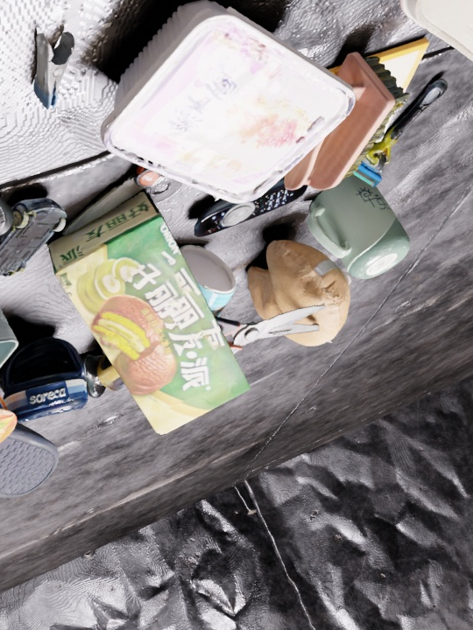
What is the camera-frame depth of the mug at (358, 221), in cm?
95.9
